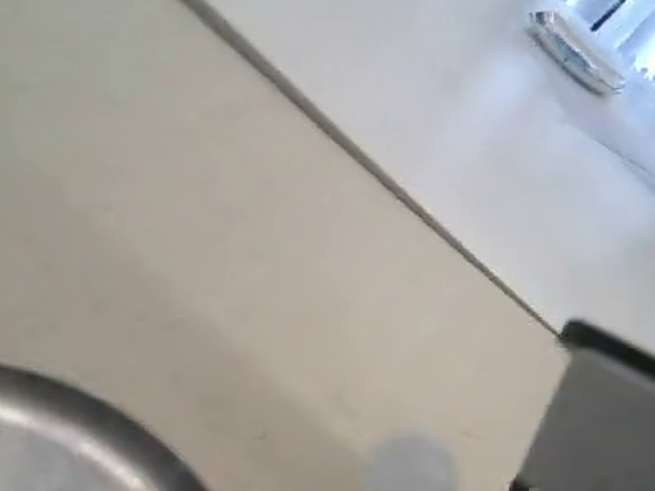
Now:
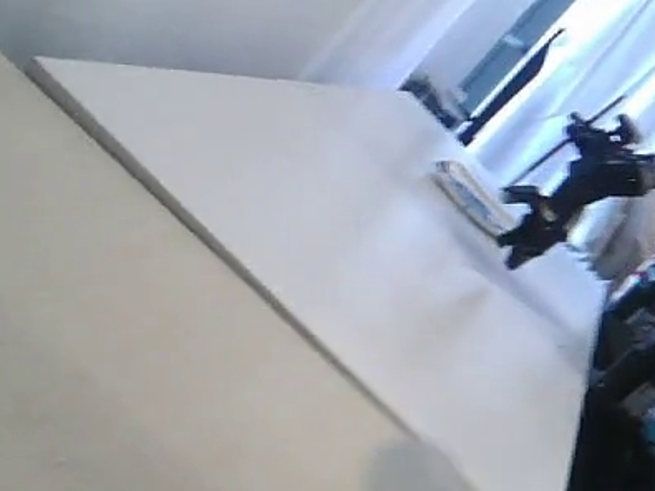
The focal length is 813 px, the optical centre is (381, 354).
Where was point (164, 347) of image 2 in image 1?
[255, 210]
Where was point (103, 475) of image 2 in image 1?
[205, 334]
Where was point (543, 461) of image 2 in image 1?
[648, 321]
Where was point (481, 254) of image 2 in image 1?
[584, 112]
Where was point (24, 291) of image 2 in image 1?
[113, 156]
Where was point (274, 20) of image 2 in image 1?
out of view
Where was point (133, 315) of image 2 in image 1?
[221, 179]
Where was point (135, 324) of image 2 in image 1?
[224, 187]
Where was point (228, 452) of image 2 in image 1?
[324, 312]
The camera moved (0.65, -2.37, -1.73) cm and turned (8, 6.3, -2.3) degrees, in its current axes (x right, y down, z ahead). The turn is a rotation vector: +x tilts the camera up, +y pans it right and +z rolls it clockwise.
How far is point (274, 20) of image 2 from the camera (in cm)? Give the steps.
Match in image 1: out of view, so can't triangulate
Depth ~ 131.8 cm
